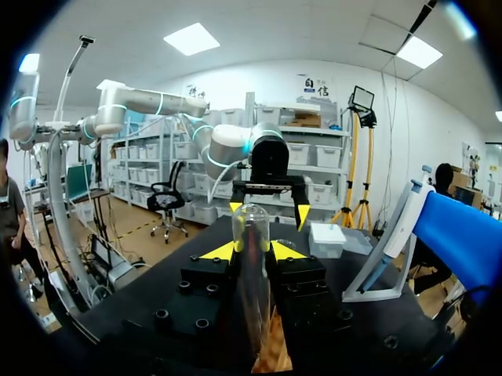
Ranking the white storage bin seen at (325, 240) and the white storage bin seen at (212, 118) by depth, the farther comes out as the white storage bin seen at (212, 118).
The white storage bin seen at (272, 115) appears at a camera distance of 175.1 cm.
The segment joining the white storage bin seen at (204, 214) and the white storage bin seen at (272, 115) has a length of 150.6 cm.
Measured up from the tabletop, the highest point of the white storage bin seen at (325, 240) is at 6.5 cm.
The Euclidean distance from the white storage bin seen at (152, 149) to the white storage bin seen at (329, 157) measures 255.5 cm.
